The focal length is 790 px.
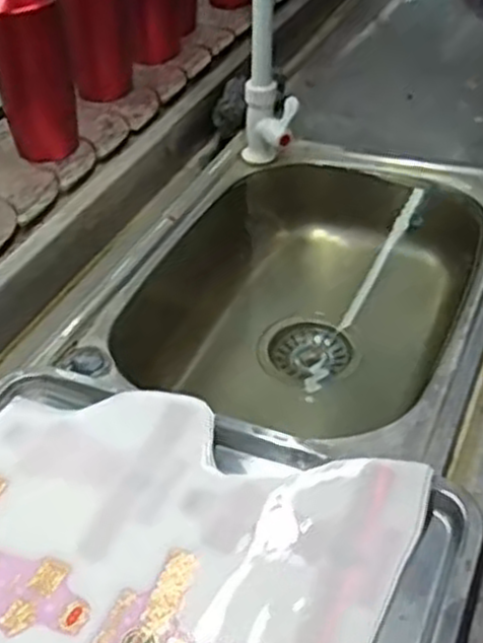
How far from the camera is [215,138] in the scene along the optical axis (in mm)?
1028

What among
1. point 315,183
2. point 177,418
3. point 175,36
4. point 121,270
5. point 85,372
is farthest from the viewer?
point 175,36

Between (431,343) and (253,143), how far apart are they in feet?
1.010

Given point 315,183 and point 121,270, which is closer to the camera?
point 121,270

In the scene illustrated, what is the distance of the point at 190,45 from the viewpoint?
46.62 inches

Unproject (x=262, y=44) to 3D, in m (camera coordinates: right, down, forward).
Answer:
(0.021, -0.290, 0.843)

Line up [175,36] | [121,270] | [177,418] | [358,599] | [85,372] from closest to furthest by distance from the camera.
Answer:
[358,599] < [177,418] < [85,372] < [121,270] < [175,36]

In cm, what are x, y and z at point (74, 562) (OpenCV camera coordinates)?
(-11.1, 16.0, 50.9)

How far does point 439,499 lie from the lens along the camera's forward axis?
1.714 ft

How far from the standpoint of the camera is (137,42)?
1.076 metres

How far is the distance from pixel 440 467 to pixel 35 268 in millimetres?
434

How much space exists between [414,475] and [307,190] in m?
0.495

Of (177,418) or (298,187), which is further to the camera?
(298,187)

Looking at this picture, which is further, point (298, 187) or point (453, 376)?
point (298, 187)

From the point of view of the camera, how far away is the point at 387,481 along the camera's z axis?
1.733 feet

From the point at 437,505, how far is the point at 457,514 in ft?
0.044

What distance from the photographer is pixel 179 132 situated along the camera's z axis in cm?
97.3

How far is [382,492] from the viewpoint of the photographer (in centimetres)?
52.5

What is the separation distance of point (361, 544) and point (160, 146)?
1.865 feet

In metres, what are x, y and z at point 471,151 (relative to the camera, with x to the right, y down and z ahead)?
(0.268, -0.198, 0.958)

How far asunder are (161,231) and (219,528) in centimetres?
39.4

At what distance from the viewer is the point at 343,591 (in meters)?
0.482

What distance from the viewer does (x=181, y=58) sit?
3.807 feet
